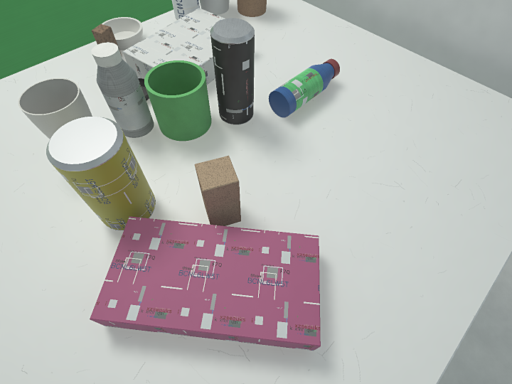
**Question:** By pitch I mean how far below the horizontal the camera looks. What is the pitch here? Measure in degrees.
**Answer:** 56 degrees

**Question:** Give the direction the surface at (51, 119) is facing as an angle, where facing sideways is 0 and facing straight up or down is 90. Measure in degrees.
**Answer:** 2 degrees

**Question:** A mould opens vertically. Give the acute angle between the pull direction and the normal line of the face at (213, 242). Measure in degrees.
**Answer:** 0 degrees

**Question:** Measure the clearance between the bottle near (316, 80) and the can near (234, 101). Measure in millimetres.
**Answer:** 25 mm

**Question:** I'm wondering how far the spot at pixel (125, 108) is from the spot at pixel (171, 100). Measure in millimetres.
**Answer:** 68 mm

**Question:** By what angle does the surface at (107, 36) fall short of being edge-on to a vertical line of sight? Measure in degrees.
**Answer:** 0 degrees

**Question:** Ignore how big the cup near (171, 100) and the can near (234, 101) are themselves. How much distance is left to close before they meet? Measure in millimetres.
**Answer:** 13 mm

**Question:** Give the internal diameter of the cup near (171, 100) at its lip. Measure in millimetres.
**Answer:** 69 mm

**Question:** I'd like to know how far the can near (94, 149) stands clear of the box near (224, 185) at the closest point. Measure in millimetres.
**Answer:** 60 mm

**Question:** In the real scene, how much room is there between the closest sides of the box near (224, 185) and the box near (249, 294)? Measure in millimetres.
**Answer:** 10 mm

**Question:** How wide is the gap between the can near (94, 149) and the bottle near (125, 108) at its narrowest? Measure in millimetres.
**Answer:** 86 mm

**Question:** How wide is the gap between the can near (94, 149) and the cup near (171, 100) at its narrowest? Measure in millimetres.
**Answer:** 88 mm

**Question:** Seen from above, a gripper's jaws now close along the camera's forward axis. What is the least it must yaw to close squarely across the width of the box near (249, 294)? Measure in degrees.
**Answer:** 6 degrees

